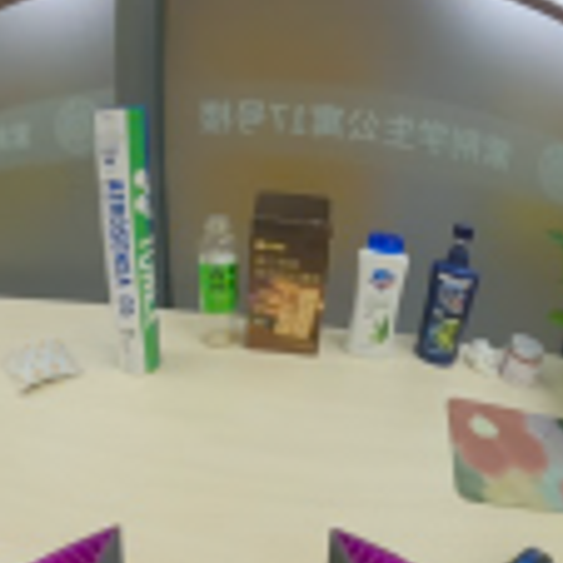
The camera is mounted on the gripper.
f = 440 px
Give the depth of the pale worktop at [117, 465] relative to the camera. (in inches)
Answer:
17.6 in
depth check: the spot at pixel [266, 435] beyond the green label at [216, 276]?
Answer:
No
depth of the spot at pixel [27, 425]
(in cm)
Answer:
49.1 cm
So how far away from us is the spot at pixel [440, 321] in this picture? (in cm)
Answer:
67.9 cm
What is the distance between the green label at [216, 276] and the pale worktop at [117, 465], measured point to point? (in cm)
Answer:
32.5 cm
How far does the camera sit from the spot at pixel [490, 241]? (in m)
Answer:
0.817 m
